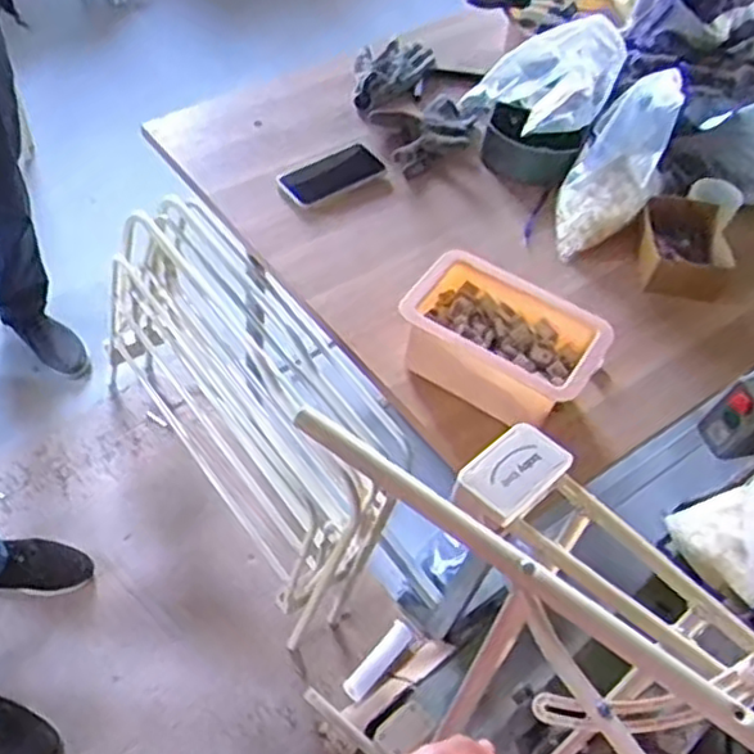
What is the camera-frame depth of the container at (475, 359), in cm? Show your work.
Opposite edges: (406, 292), (584, 388)
Physical size parallel to the image plane ≈ 22.9 cm
Size in pixels = √((584 − 406)² + (388 − 292)²) = 202 px
Focal length ≈ 800 px
Distance from the camera = focal length × physical size / size in pixels = 800 × 22.9 / 202 = 90.7 cm
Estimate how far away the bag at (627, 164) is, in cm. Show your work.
Opposite edges: (675, 68), (566, 261)
Physical size parallel to the image plane ≈ 29.0 cm
Size in pixels = √((675 − 566)² + (261 − 68)²) = 222 px
Distance from the camera = focal length × physical size / size in pixels = 800 × 29.0 / 222 = 104.5 cm
